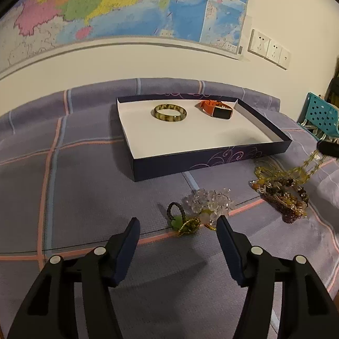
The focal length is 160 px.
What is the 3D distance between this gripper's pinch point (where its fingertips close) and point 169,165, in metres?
0.065

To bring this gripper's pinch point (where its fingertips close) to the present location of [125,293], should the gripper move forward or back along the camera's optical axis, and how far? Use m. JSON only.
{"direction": "back", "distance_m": 0.038}

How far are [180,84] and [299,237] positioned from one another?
0.403 m

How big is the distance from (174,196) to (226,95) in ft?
1.321

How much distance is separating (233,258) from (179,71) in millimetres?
421

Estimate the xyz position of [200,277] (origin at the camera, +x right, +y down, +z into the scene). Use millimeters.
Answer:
(24, 87, 106)

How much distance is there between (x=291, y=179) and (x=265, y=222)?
0.357ft

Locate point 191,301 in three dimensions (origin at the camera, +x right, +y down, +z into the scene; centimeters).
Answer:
(1.6, 10.0, 9.1)

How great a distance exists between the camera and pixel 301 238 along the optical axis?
0.132 meters

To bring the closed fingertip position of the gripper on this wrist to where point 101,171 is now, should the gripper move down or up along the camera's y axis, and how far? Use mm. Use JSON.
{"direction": "up", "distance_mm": 42}

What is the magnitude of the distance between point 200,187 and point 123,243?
0.116 meters

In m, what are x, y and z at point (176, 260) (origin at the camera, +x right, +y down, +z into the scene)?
(0.005, 0.074, 0.115)

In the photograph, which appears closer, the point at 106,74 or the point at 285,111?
the point at 106,74

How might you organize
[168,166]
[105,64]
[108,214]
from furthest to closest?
[105,64] → [168,166] → [108,214]

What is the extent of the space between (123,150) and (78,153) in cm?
6.5

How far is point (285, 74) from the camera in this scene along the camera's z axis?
1.489 ft

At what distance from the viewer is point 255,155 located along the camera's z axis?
0.224m

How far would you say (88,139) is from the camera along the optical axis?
21.4 cm

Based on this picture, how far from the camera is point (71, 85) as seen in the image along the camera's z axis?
0.283 metres

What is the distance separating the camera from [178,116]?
10.59 inches

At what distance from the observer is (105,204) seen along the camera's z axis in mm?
145

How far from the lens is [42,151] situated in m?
0.185

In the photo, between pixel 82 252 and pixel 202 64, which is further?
pixel 202 64

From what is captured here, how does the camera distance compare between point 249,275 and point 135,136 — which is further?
point 135,136

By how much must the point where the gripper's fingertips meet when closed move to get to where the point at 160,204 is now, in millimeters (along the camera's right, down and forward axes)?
(-15, -9, 27)

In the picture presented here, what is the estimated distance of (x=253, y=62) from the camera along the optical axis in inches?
15.42

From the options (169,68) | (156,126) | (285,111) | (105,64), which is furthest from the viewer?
(285,111)
